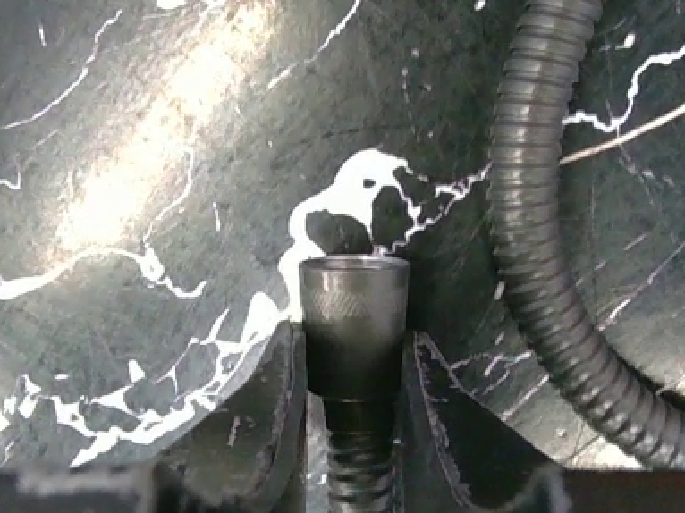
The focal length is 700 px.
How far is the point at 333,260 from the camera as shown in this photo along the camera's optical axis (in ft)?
0.466

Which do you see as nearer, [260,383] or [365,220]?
[260,383]

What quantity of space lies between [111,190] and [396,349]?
7.2cm

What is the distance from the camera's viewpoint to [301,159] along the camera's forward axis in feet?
0.486

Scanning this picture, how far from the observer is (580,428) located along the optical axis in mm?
150

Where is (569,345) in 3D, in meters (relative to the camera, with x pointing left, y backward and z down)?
(-0.045, -0.137, 0.018)

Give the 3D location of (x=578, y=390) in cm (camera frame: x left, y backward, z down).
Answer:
(-4.7, -13.8, 2.7)

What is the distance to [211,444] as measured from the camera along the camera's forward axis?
8.6cm

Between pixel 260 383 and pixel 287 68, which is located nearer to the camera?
pixel 260 383

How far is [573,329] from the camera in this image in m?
0.137

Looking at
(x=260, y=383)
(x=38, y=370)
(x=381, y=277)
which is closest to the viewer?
(x=260, y=383)

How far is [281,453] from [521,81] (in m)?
0.081

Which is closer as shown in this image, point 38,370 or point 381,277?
point 381,277

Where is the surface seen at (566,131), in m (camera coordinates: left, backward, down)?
(-0.045, -0.139, -0.025)

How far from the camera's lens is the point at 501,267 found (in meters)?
0.140

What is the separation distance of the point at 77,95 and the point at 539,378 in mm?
117

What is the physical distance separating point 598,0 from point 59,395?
0.145 metres

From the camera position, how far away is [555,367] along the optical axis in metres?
0.140

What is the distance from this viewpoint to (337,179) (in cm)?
14.8

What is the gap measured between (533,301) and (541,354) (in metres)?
0.013

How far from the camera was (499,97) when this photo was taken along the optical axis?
0.132 metres

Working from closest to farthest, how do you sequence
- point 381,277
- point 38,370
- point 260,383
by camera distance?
point 260,383 < point 381,277 < point 38,370
